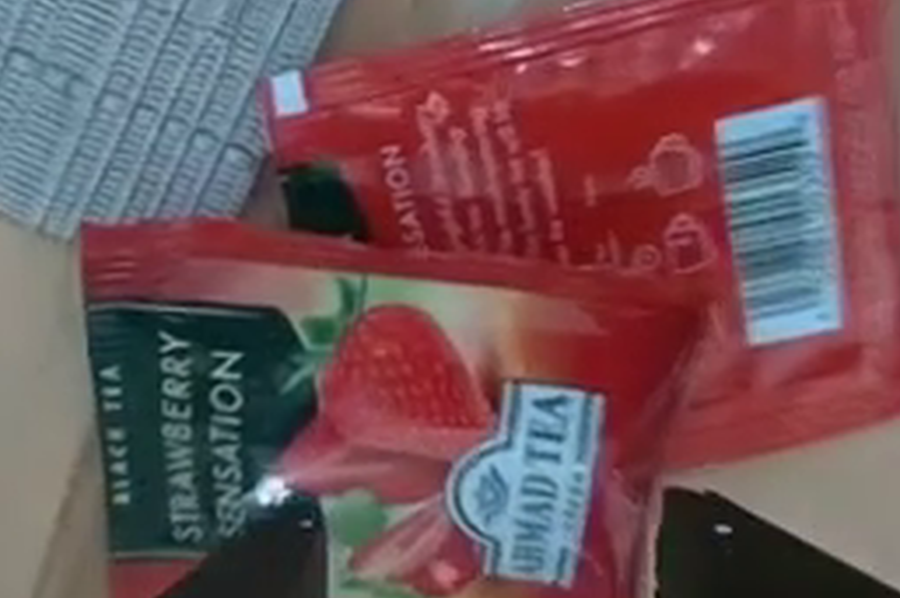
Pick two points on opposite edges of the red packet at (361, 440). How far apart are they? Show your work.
Physical size ≈ 7.0 cm
Opposite edges: (98, 411), (654, 473)
Size in the image = √((654 - 98)² + (473 - 411)²) = 559 px
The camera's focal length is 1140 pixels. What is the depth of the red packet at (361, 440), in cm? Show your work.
Distance from the camera = focal length × physical size / size in the image = 1140 × 7.0 / 559 = 14.3 cm
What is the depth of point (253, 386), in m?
0.141
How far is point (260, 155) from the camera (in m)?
0.140
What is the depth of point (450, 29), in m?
0.135
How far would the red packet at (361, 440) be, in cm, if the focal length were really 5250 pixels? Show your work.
Distance from the camera = focal length × physical size / size in the image = 5250 × 7.0 / 559 = 65.7 cm
